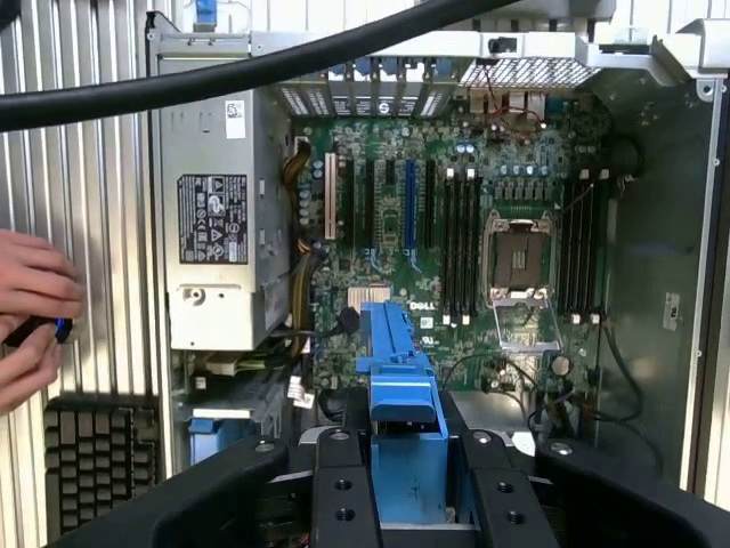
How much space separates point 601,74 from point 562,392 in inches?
12.55

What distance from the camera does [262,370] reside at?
0.436 meters

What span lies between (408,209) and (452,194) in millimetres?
48

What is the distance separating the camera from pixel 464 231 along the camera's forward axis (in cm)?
46.8

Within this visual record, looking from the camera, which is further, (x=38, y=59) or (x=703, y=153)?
(x=38, y=59)

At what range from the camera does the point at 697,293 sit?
327 millimetres

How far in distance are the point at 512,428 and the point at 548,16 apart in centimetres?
44.7

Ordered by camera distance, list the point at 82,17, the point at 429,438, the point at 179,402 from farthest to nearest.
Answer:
the point at 82,17 > the point at 179,402 > the point at 429,438

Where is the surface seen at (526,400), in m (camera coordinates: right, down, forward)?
(0.183, 0.137, 0.507)

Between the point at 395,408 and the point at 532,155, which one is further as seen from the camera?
the point at 532,155

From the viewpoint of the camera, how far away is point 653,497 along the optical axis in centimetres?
8.4

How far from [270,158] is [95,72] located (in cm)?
25.9

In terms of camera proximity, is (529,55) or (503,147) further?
(503,147)

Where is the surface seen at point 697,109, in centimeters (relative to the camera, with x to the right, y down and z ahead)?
(24.6, -12.5, 32.8)

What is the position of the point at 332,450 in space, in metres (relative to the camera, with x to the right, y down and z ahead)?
(-0.007, 0.039, 0.101)

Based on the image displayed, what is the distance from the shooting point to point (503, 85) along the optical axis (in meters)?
0.402

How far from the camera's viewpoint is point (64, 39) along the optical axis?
0.464 m

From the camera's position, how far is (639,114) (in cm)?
39.6

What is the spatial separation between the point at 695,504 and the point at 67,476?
0.592 m

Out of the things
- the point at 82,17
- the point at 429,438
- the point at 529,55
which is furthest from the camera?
the point at 82,17

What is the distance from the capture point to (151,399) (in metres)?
0.517

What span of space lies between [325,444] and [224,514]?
1.02 inches

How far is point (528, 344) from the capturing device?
1.591 ft
